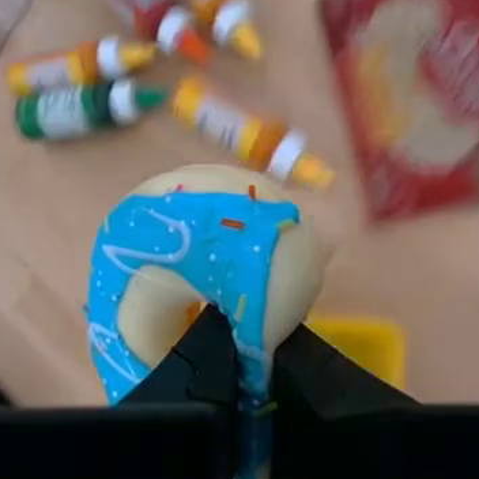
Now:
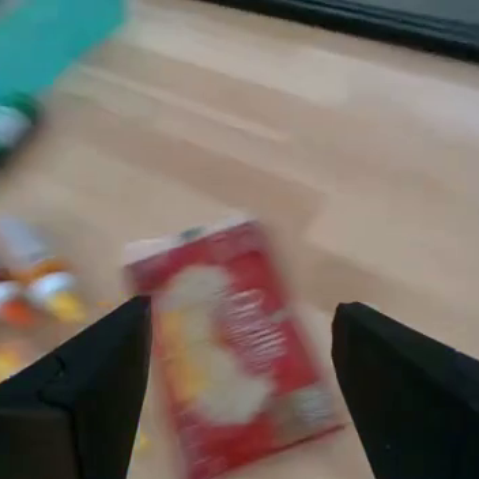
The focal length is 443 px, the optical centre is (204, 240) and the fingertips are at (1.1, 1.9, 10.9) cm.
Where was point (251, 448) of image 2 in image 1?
[446, 194]
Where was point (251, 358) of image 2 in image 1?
[460, 100]
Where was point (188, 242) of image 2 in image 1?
out of view
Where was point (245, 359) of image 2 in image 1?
[453, 101]
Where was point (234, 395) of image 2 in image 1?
[434, 139]
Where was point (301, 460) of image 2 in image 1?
out of view
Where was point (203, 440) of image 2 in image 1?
[394, 181]
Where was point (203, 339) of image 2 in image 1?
[404, 77]
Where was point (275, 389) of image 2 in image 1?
out of view
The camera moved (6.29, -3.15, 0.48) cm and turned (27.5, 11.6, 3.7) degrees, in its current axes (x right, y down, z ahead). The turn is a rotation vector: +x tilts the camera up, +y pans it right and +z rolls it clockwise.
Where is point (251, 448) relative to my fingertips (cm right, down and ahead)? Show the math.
Same point in image 1: (446, 194)
Lens distortion: small
Corrected for the turn = (446, 194) rotated by (-27.5, -11.6, -3.7) degrees = (353, 397)
Parallax in x = 353 − 251 = 102 px
Pixels from centre = 353 − 204 = 149 px
Depth = (focal length × move right − pixels from centre × move ahead) / parallax = (443 × 6.29 − 149 × 0.48) / 102 = (2786.47 − 71.52) / 102 = 2714.95 / 102 = 26.6 cm
Right of the camera = (x − centre x) × depth / focal length = (251 − 204) × 26.6 / 443 = 2.8 cm
Down from the camera = (y − centre y) × depth / focal length = (448 − 240) × 26.6 / 443 = 12.5 cm
Offset = (right, down, depth) − fingertips = (2.8, 12.5, 26.6) − (1.1, 1.9, 10.9) = (1.7, 10.6, 15.7) cm
Is that point where the fingertips would close? no
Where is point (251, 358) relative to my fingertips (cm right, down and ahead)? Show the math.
Same point in image 1: (460, 100)
Lens distortion: small
Corrected for the turn = (460, 100) rotated by (-27.5, -11.6, -3.7) degrees = (342, 309)
Parallax in x = 342 − 251 = 91 px
Pixels from centre = 342 − 204 = 138 px
Depth = (focal length × move right − pixels from centre × move ahead) / parallax = (443 × 6.29 − 138 × 0.48) / 91 = (2786.47 − 66.24) / 91 = 2720.23 / 91 = 29.9 cm
Right of the camera = (x − centre x) × depth / focal length = (251 − 204) × 29.9 / 443 = 3.2 cm
Down from the camera = (y − centre y) × depth / focal length = (358 − 240) × 29.9 / 443 = 8.0 cm
Offset = (right, down, depth) − fingertips = (3.2, 8.0, 29.9) − (1.1, 1.9, 10.9) = (2.1, 6.1, 19.0) cm
Is that point where the fingertips would close? no
